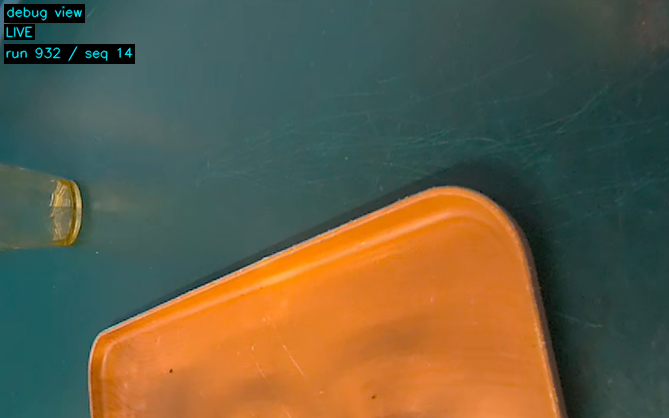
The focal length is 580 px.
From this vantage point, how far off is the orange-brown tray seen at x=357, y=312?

10.7 inches

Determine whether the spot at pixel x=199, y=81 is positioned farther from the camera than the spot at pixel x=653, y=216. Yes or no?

yes

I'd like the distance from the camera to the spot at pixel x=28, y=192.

19.1 inches

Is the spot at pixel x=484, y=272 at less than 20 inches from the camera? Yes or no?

yes

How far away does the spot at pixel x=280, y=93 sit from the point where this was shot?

13.0 inches

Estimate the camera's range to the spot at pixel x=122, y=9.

19.1 inches

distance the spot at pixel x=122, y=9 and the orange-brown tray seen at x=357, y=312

13.7 inches

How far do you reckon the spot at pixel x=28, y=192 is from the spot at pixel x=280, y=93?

11.4 inches

